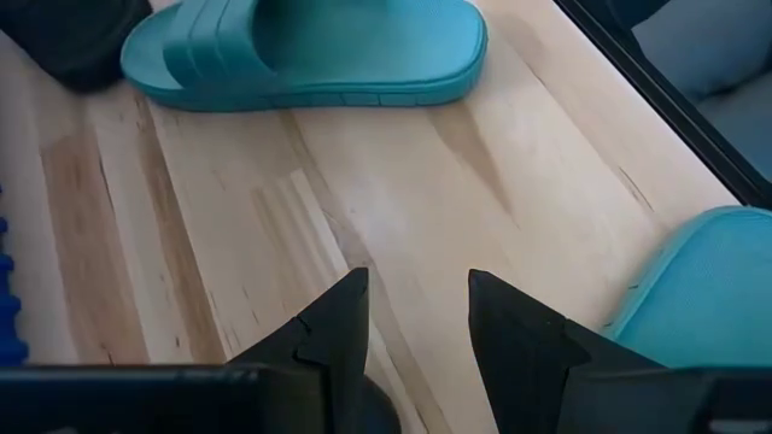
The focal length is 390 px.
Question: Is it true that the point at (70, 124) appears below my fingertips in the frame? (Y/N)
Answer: N

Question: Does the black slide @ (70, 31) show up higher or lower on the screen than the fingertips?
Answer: higher

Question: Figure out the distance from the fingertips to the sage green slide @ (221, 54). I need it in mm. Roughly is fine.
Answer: 214 millimeters

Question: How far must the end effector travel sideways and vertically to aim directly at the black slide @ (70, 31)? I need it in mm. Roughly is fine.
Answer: 253 millimeters to the left, 90 millimeters up

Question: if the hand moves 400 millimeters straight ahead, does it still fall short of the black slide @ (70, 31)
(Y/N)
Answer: N

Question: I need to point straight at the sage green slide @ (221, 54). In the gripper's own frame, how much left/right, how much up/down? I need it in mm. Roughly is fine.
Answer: 115 millimeters to the left, 70 millimeters up

